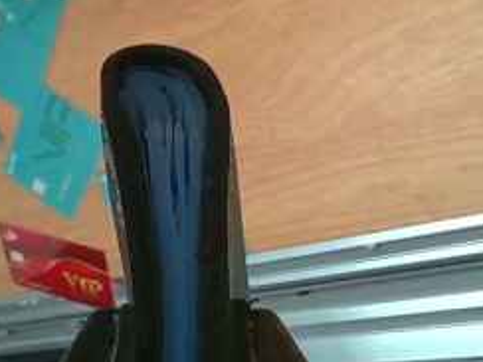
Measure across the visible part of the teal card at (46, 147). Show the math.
Actual span ≈ 5.3 cm
Endpoints: (18, 132), (94, 173)
Span in pixels = √((94 - 18)² + (173 - 132)²) = 86 px
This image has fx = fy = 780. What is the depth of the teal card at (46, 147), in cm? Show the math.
Depth = focal length · actual span / span in pixels = 780 · 5.3 / 86 = 48.1 cm
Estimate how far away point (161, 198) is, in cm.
10.4
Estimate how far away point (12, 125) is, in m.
0.457
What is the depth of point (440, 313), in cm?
37.7
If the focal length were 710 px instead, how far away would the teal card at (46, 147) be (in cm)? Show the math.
Depth = focal length · actual span / span in pixels = 710 · 5.3 / 86 = 43.8 cm
